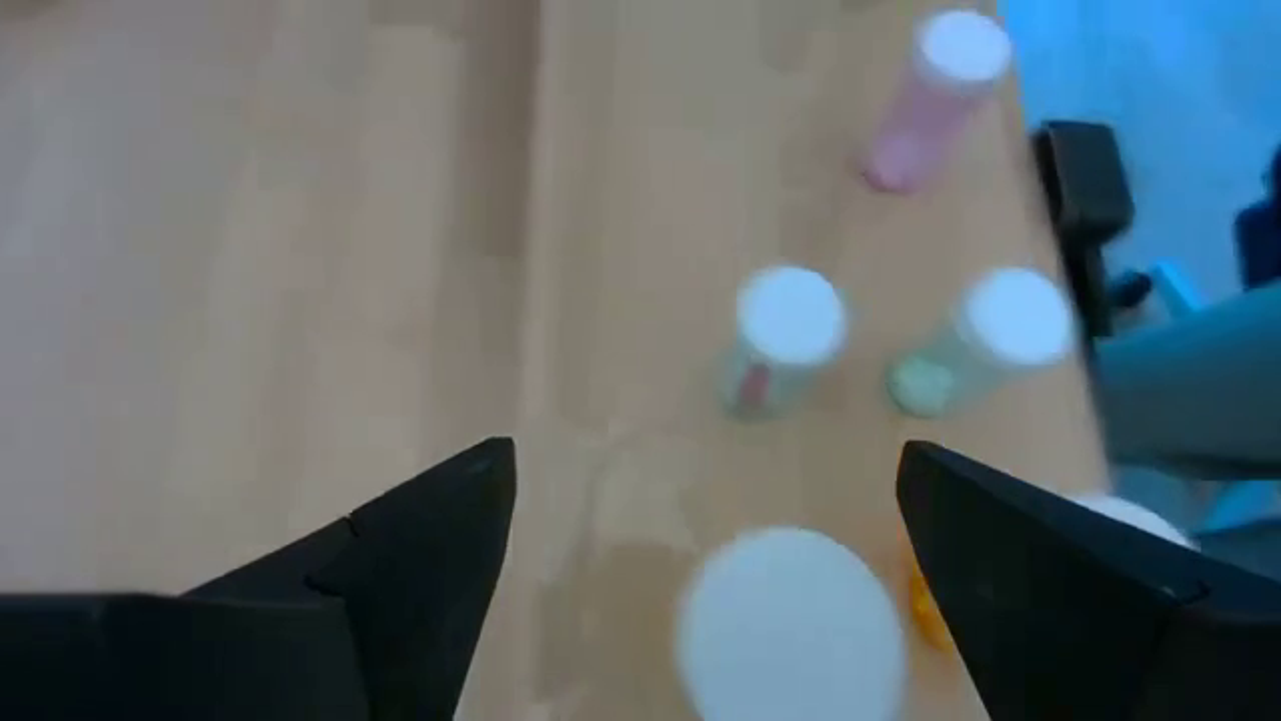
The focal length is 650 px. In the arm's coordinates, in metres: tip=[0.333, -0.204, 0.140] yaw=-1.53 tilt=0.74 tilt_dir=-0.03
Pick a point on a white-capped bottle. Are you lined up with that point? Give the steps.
White-capped bottle: pixel (789, 343)
Where the gripper would land if it went straight down: (659, 551)
Gap right in the image ≈ 0.028 m
Gap up in the image ≈ 0.041 m
Image right, in the arm's axes = (cos(yaw), sin(yaw)) = (cos(-1.53), sin(-1.53)) = (0.041, -0.999)
Image up, in the arm's axes = (-sin(yaw), cos(yaw)) = (0.999, 0.041)
Move = gap right × image right + gap up × image up = 0.028 × (0.041, -0.999) + 0.041 × (0.999, 0.041) = (0.042, -0.026) m
Goal = tip + move = (0.333, -0.204) + (0.042, -0.026) = (0.375, -0.230) m
Distance to move = √(0.042² + (-0.026)²) = 0.049 m
Lined up (within 0.02 m)? 0.049 ≥ 0.02, so no
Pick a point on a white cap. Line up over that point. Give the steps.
White cap: pixel (789, 299)
Where the gripper would land if it went straight down: (659, 551)
Gap right in the image ≈ 0.028 m
Gap up in the image ≈ 0.053 m
Image right, in the arm's axes = (cos(yaw), sin(yaw)) = (cos(-1.53), sin(-1.53)) = (0.041, -0.999)
Image up, in the arm's axes = (-sin(yaw), cos(yaw)) = (0.999, 0.041)
Move = gap right × image right + gap up × image up = 0.028 × (0.041, -0.999) + 0.053 × (0.999, 0.041) = (0.054, -0.026) m
Goal = tip + move = (0.333, -0.204) + (0.054, -0.026) = (0.387, -0.230) m
Distance to move = √(0.054² + (-0.026)²) = 0.060 m
Lined up to begin with (within 0.02 m)? 0.060 ≥ 0.02, so no
